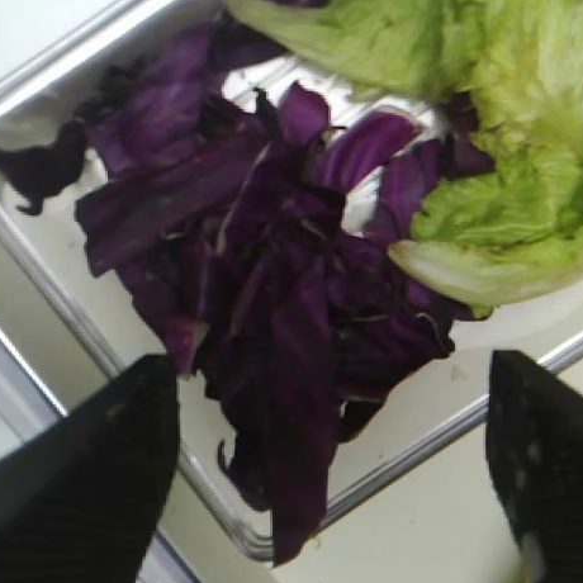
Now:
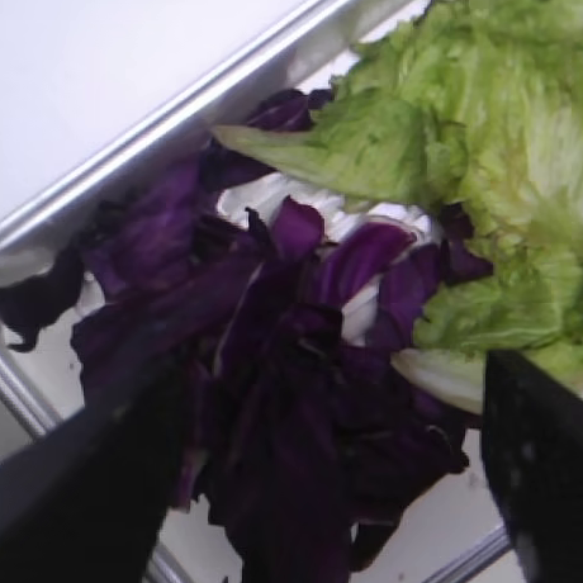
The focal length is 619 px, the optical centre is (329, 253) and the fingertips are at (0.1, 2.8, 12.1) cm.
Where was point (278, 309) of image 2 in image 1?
[282, 194]
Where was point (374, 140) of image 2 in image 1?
[389, 22]
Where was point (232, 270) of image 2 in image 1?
[238, 149]
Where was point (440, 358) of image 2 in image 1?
[435, 249]
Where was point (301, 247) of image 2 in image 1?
[306, 132]
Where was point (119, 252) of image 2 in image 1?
[126, 124]
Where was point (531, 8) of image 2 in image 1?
out of view
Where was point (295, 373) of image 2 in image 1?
[296, 255]
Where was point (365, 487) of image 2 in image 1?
[355, 367]
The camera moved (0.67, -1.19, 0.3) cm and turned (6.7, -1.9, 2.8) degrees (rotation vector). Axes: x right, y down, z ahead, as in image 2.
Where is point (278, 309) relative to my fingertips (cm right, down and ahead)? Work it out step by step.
In image 1: (282, 194)
Lens distortion: small
Without the rotation = (282, 194) rotated by (-6.7, 1.9, -2.8) degrees = (302, 268)
Shift in y = 268 − 309 = -41 px
Pixels from centre = 268 − 253 = 15 px
Depth = (focal length × move down − pixels from centre × move ahead) ÷ shift = (619 × (-1.19) − 15 × 0.3) ÷ (-41) = (-736.61 − 4.5) ÷ (-41) = -741.11 ÷ (-41) = 18.1 cm
Right of the camera = (x − centre x) × depth ÷ focal length = (278 − 329) × 18.1 ÷ 619 = -1.5 cm
Down from the camera = (y − centre y) × depth ÷ focal length = (309 − 253) × 18.1 ÷ 619 = 1.6 cm
Offset = (right, down, depth) − fingertips = (-1.5, 1.6, 18.1) − (0.1, 2.8, 12.1) = (-1.6, -1.2, 6.0) cm
Between the fingers? no
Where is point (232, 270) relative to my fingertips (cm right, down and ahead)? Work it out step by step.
In image 1: (238, 149)
Lens distortion: small
Without the rotation = (238, 149) rotated by (-6.7, 1.9, -2.8) degrees = (257, 227)
Shift in y = 227 − 270 = -43 px
Pixels from centre = 227 − 253 = -26 px
Depth = (focal length × move down − pixels from centre × move ahead) ÷ shift = (619 × (-1.19) − (-26) × 0.3) ÷ (-43) = (-736.61 − (-7.8)) ÷ (-43) = -728.81 ÷ (-43) = 16.9 cm
Right of the camera = (x − centre x) × depth ÷ focal length = (232 − 329) × 16.9 ÷ 619 = -2.6 cm
Down from the camera = (y − centre y) × depth ÷ focal length = (270 − 253) × 16.9 ÷ 619 = 0.5 cm
Offset = (right, down, depth) − fingertips = (-2.6, 0.5, 16.9) − (0.1, 2.8, 12.1) = (-2.7, -2.3, 4.8) cm
Between the fingers? no
